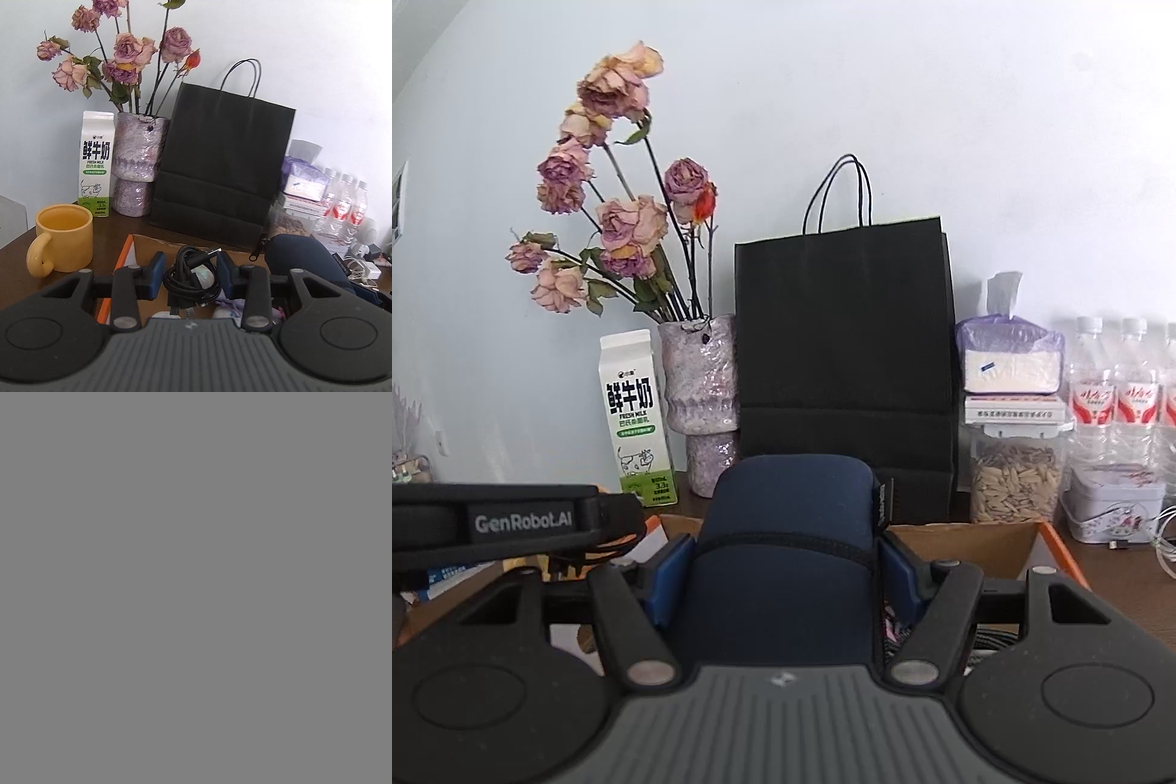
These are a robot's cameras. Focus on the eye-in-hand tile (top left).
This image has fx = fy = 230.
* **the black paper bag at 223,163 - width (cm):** 26
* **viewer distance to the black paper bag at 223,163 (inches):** 18
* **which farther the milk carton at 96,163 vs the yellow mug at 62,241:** milk carton
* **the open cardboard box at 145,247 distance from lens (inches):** 13
